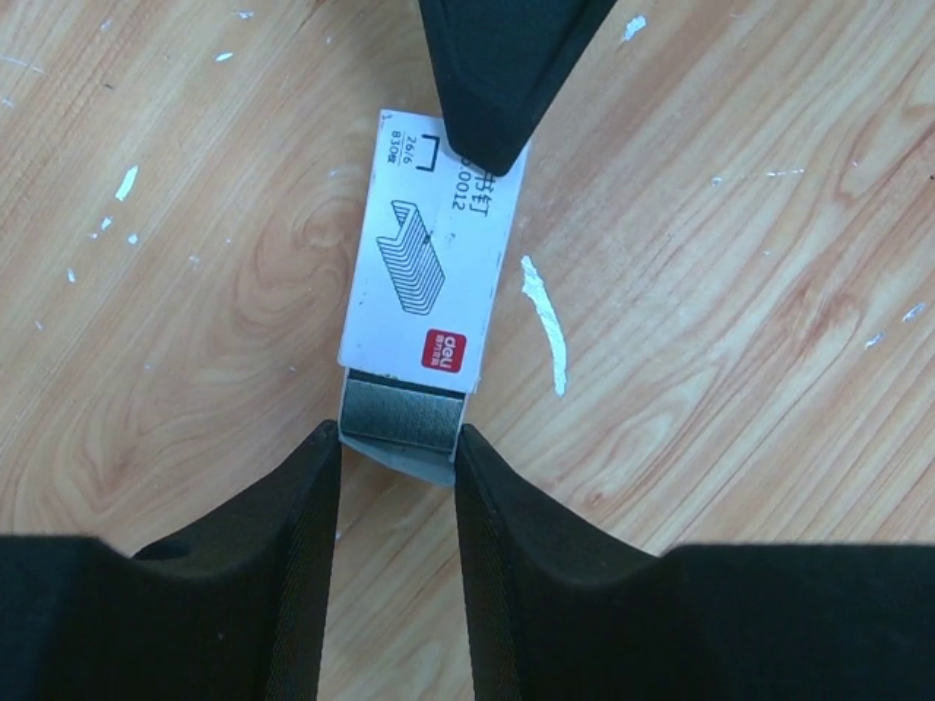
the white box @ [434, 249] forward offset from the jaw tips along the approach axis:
0.019 metres
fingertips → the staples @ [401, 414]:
0.012 metres
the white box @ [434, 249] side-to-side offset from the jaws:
right by 0.007 metres
